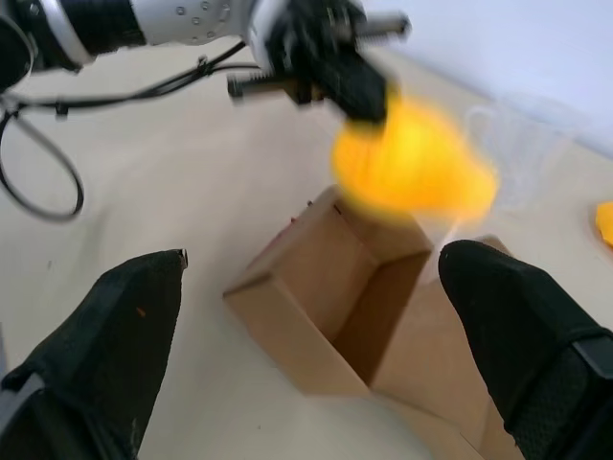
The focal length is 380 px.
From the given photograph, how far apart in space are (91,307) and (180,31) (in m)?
0.237

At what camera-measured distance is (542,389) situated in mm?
62

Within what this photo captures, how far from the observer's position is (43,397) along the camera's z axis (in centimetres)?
5.3

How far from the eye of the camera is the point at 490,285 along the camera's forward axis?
0.251 feet

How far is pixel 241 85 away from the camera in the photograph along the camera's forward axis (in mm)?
205

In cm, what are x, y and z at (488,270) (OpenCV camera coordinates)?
(4.0, 0.9, 8.0)

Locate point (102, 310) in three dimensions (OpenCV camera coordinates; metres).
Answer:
(-0.034, 0.014, 0.064)

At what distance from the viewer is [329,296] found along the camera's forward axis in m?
0.290

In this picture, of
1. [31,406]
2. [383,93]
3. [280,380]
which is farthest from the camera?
[280,380]

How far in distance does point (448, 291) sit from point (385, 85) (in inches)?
4.92

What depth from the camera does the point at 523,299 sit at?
0.067 m

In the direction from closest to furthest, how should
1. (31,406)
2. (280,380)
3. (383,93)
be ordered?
1. (31,406)
2. (383,93)
3. (280,380)

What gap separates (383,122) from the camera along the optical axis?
18.0cm

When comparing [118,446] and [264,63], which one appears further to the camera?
[264,63]

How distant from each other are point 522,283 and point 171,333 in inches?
3.09

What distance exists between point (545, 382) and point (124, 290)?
0.246 ft

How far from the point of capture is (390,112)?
18.1 cm

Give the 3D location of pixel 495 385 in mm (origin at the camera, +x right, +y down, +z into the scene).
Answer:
(39, 31, 74)

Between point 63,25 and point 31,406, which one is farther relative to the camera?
point 63,25

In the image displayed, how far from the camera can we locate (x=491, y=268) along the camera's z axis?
79 mm

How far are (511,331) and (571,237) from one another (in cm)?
44.8

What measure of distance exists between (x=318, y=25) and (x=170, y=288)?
0.167m
